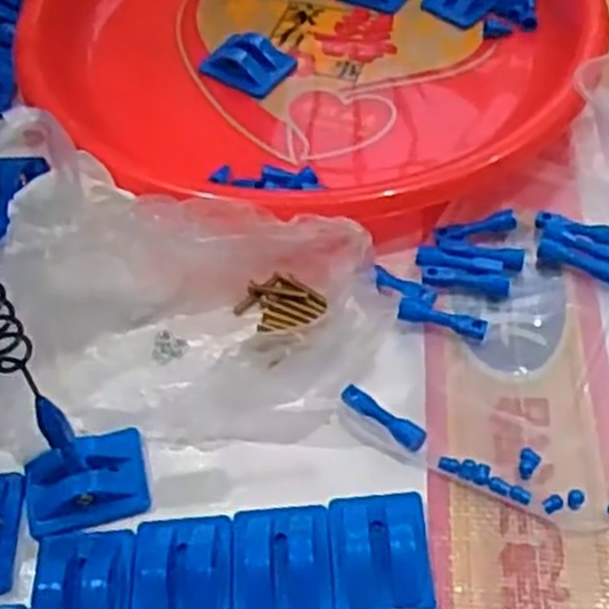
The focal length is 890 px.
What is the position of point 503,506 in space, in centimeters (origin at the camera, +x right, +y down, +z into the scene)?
(7.2, 7.3, 32.0)

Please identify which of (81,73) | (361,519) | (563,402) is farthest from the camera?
(81,73)

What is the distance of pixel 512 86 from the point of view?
1.475 feet

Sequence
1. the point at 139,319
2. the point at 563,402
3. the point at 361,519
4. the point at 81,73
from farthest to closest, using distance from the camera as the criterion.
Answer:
1. the point at 81,73
2. the point at 139,319
3. the point at 563,402
4. the point at 361,519

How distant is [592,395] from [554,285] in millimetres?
55

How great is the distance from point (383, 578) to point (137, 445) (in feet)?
0.354

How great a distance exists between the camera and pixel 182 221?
0.346 metres

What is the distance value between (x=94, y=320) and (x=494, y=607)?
194 mm

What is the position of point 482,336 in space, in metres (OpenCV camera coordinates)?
(0.072, 0.013, 0.357)

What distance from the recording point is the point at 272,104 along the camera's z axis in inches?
18.19

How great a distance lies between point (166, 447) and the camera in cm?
34.5

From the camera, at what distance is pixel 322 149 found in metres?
0.436

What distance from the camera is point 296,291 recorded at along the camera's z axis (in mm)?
385

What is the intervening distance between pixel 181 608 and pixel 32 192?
192mm

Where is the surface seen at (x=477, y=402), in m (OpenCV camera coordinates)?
(0.068, 0.038, 0.346)

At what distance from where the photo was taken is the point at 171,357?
14.67 inches

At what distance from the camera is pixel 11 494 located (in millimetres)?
332

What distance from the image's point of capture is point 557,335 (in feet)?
1.194

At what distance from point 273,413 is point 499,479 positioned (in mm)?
90

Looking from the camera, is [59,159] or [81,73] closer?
[59,159]

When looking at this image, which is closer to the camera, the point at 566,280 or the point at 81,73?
the point at 566,280

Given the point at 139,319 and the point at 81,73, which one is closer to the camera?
the point at 139,319

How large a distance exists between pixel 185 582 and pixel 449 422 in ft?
0.374
